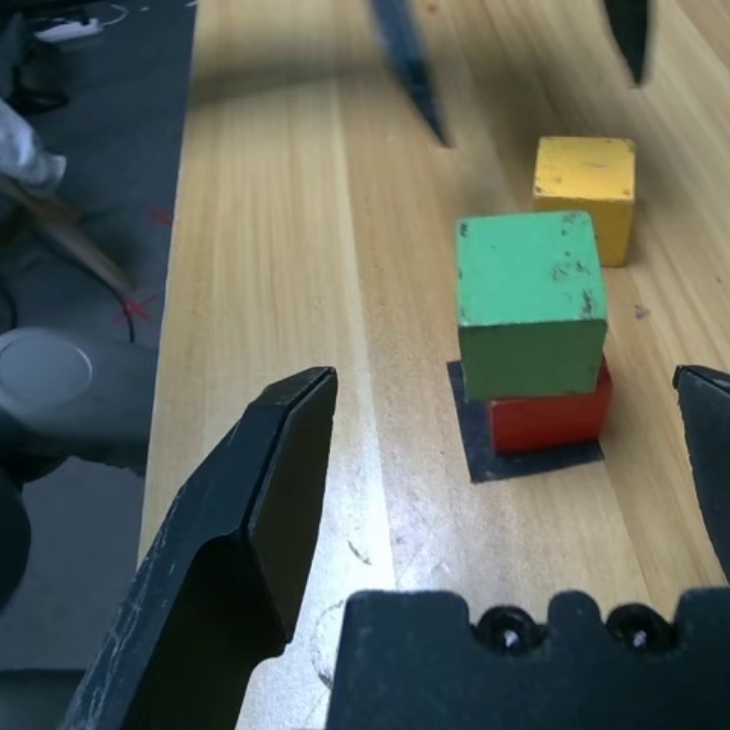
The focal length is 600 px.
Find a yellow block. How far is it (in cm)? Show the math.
Pixel: (584, 174)
Opposite edges: (535, 199), (634, 203)
Size in pixels = √((634 − 535)² + (203 − 199)²) = 99 px
Real size ≈ 3.8 cm
Distance = focal length × real size ÷ size in pixels = 600 × 3.8 ÷ 99 = 23.0 cm
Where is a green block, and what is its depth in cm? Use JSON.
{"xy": [531, 282], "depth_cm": 16.3}
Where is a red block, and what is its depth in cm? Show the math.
Pixel: (523, 425)
Opposite edges: (494, 437), (609, 396)
Size in pixels = √((609 − 494)² + (437 − 396)²) = 122 px
Real size ≈ 4.1 cm
Distance = focal length × real size ÷ size in pixels = 600 × 4.1 ÷ 122 = 20.2 cm
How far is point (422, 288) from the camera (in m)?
0.266
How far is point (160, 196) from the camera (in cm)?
145.8
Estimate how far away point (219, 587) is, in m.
0.081
